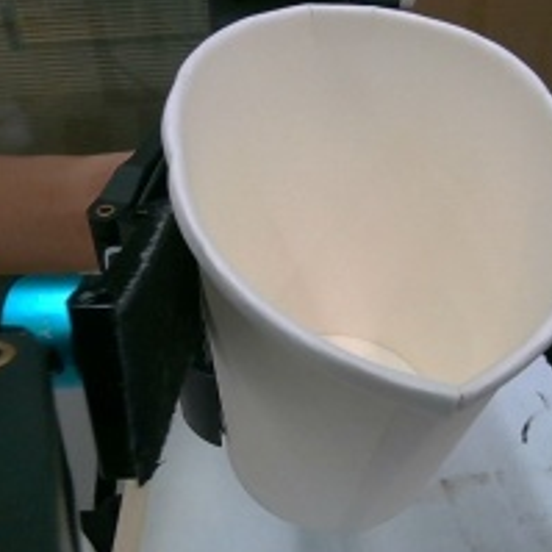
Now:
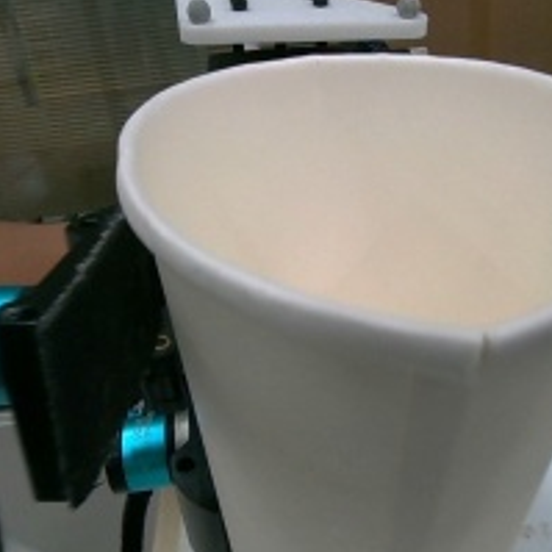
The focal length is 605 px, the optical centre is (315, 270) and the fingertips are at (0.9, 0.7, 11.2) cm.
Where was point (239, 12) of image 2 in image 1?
out of view
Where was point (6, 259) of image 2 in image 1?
out of view
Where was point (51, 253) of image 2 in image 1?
[42, 183]
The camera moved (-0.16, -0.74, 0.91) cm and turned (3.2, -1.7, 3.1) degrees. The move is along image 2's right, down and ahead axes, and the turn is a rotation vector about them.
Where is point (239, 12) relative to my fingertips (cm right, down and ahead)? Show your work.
In image 1: out of view, so can't triangulate
Estimated depth ≈ 15.8 cm
Right of the camera = (x - centre x) · depth / focal length = (239 - 315) · 15.8 / 605 = -2.0 cm
Down from the camera = (y - centre y) · depth / focal length = (12 - 270) · 15.8 / 605 = -6.7 cm
From the fingertips = (right, down, depth) - fingertips = (-2.0, -6.7, 15.8) - (0.9, 0.7, 11.2) = (-2.9, -7.4, 4.6) cm
Is that point where the fingertips would close? no
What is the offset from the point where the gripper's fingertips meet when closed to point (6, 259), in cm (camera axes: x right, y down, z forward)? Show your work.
In image 1: out of view, so can't triangulate
Estimated depth ≈ 31.8 cm
Right of the camera = (x - centre x) · depth / focal length = (6 - 315) · 31.8 / 605 = -16.2 cm
Down from the camera = (y - centre y) · depth / focal length = (259 - 270) · 31.8 / 605 = -0.6 cm
From the fingertips = (right, down, depth) - fingertips = (-16.2, -0.6, 31.8) - (0.9, 0.7, 11.2) = (-17.1, -1.3, 20.6) cm
Is that point where the fingertips would close? no
